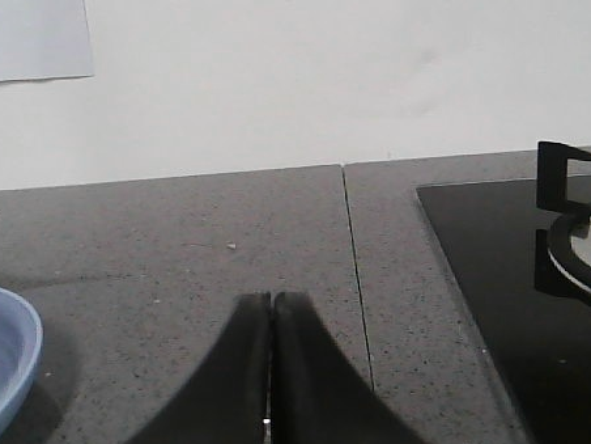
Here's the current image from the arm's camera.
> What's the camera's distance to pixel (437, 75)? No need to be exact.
66cm.
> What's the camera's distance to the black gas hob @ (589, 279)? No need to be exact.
38cm.
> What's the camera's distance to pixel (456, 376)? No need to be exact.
32cm.
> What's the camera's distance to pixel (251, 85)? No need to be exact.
66cm.
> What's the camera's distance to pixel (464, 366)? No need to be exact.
33cm.
